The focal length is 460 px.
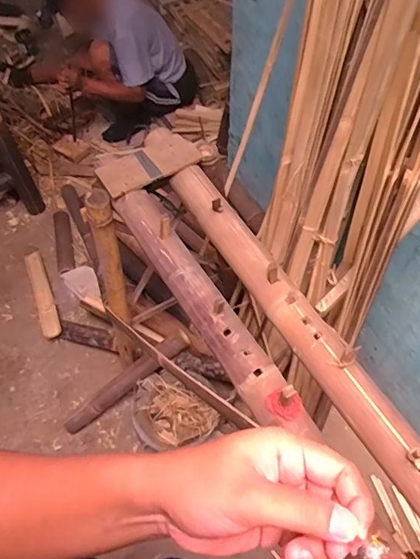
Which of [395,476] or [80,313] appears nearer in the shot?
[395,476]

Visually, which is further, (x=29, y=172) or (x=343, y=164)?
(x=29, y=172)

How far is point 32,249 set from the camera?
179.6 centimetres

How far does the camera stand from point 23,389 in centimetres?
153.9

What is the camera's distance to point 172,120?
89.20 inches

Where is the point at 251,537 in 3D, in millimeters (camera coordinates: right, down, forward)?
(27, 171, 307)

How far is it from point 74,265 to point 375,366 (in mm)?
1152

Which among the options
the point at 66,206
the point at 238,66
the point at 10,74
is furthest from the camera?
the point at 10,74

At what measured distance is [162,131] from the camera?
3.054 ft

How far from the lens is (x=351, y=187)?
91.6cm

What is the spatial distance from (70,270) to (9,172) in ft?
1.454

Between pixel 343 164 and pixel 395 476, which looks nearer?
pixel 395 476

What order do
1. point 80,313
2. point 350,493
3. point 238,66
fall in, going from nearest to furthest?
point 350,493 → point 238,66 → point 80,313

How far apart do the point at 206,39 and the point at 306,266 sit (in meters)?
1.839

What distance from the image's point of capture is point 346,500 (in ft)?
0.903

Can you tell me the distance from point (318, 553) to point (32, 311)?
5.164ft

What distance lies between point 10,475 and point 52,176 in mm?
1841

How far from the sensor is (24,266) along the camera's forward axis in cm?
178.6

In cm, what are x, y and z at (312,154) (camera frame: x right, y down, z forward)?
(18.4, -22.4, 83.2)

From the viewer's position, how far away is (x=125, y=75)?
1.954 metres

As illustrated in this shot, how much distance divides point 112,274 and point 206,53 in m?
1.804

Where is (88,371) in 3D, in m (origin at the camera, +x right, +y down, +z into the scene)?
(-0.419, 0.314, 1.581)

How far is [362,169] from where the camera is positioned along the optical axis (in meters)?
0.905
